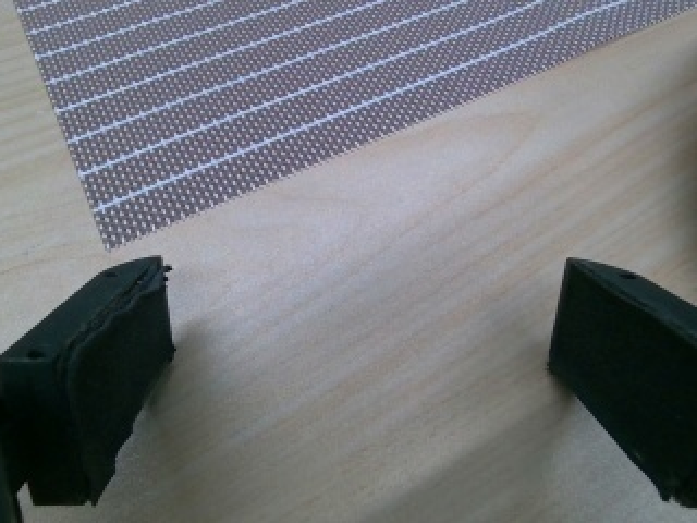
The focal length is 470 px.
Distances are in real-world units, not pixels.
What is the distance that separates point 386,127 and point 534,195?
0.044 m

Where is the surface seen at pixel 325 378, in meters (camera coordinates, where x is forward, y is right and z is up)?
(0.099, -0.005, -0.025)

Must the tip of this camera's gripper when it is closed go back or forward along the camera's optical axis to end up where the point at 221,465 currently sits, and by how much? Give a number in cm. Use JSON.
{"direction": "back", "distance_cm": 2.3}

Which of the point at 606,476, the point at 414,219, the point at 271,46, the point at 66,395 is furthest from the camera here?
the point at 271,46

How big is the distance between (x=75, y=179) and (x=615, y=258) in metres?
0.138

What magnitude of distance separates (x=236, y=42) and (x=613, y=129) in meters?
0.116

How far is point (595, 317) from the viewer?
8.1cm

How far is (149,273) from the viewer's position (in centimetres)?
8.5

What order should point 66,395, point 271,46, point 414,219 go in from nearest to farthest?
point 66,395 < point 414,219 < point 271,46

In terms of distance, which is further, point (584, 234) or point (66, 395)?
point (584, 234)

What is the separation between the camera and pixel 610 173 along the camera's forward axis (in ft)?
0.427

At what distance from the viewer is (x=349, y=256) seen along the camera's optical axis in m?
0.114

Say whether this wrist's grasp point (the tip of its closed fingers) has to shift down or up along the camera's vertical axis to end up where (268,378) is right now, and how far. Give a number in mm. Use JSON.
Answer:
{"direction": "down", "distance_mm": 18}

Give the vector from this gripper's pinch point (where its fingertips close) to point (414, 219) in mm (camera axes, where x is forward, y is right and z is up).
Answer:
(7, 13, 17)

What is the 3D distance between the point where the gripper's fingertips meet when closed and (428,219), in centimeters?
2.4

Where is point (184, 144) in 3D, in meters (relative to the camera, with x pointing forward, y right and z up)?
(0.127, -0.045, 0.032)

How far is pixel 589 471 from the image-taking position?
0.308 ft

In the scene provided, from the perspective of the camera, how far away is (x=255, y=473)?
0.090 meters

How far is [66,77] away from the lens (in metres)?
0.136

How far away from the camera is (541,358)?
0.104 m

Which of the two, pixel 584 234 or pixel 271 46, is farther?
pixel 271 46

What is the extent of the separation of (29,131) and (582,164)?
0.153m

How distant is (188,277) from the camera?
108mm

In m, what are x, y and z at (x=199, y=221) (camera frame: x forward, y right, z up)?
(0.116, -0.037, 0.010)

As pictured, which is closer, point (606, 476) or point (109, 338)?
point (109, 338)

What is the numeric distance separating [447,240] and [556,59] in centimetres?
7.9

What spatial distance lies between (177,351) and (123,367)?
0.087 feet
